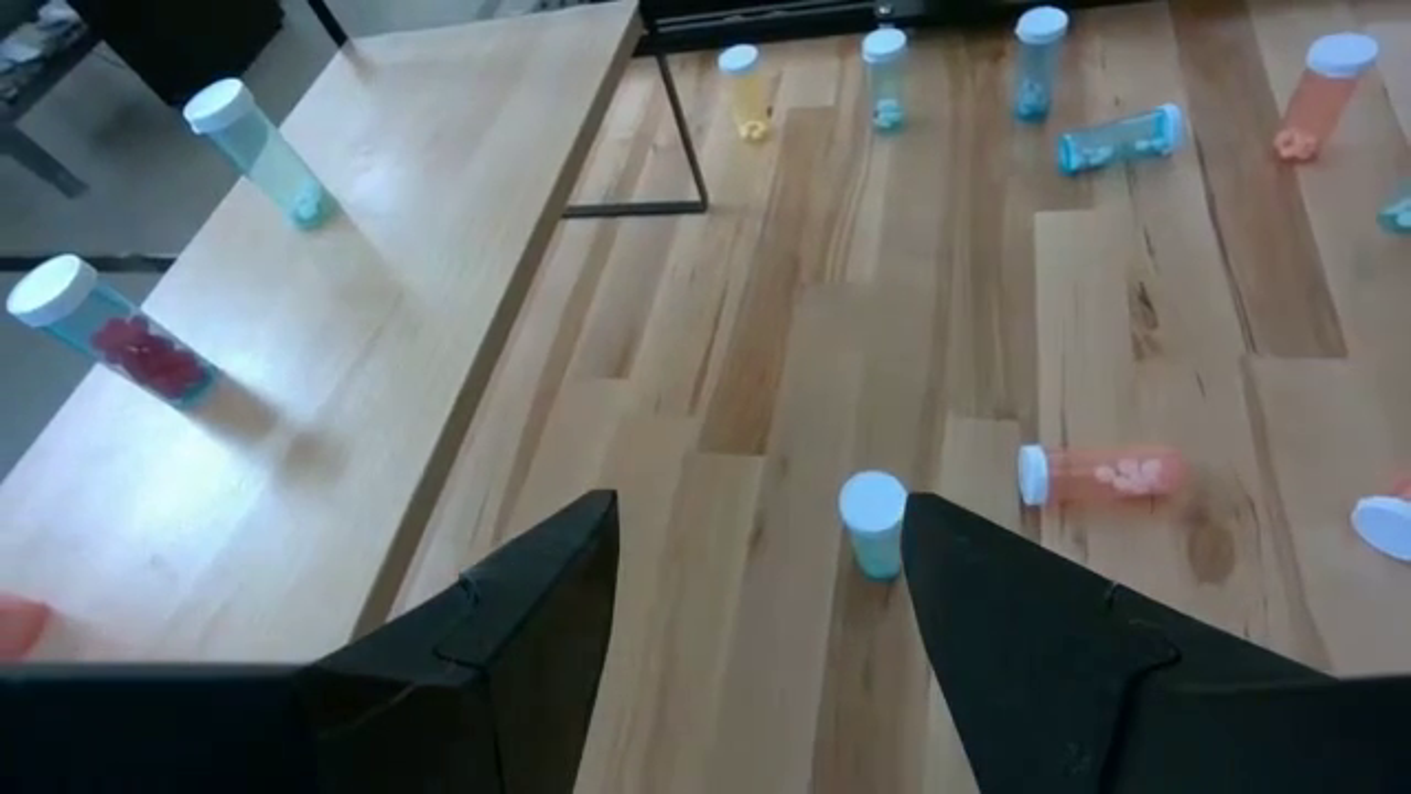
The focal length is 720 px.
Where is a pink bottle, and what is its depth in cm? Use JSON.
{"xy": [1138, 473], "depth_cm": 31.2}
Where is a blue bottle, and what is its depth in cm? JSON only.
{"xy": [1143, 135], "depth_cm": 41.2}
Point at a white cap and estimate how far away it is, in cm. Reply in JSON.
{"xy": [56, 285], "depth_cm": 23.9}
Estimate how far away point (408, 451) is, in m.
0.241
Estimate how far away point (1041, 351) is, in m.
0.366
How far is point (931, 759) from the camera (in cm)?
28.1
